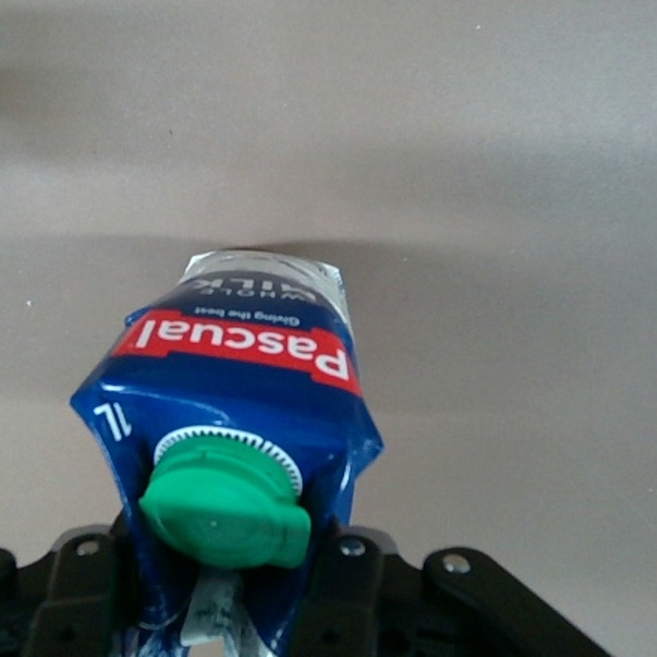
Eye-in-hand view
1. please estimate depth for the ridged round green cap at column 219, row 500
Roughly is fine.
about 11 centimetres
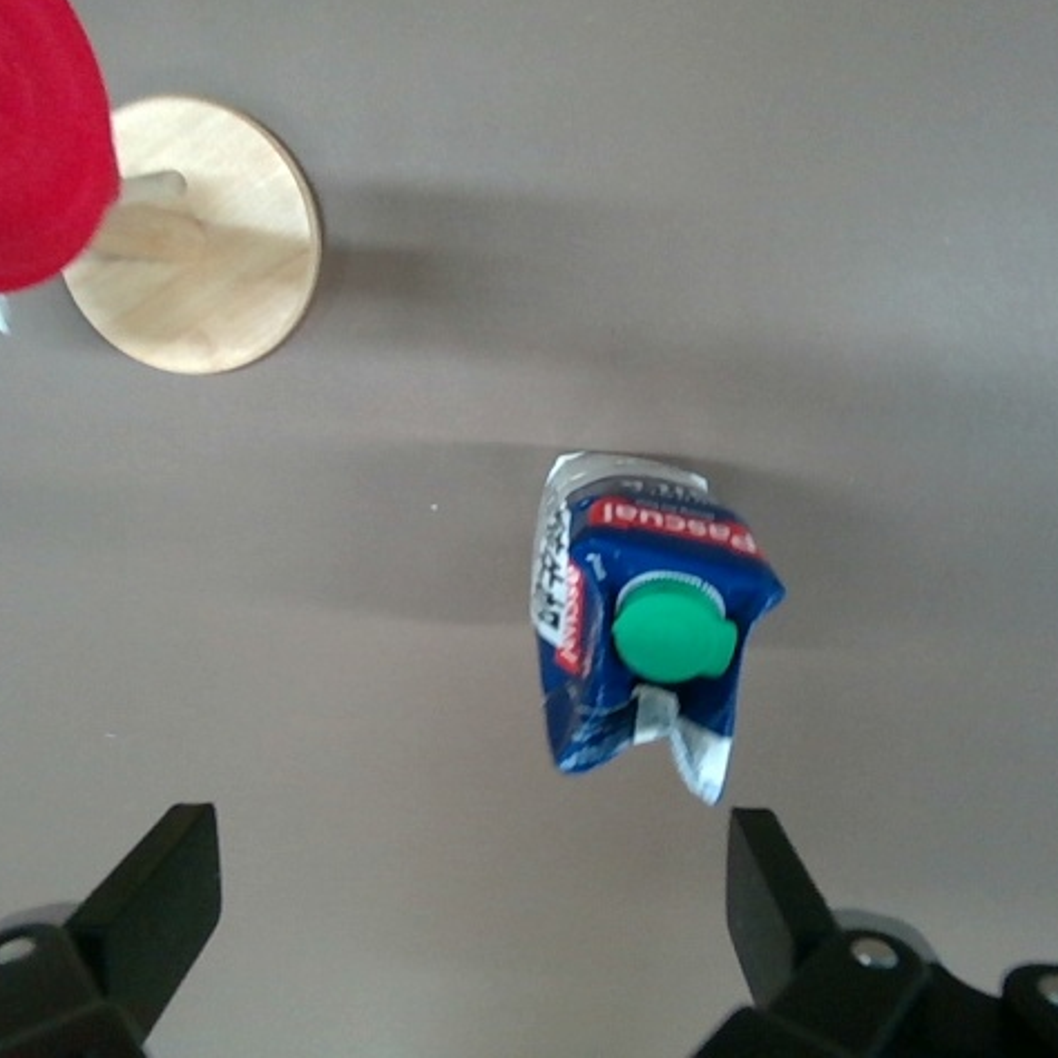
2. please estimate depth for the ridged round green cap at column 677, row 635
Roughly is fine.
about 26 centimetres
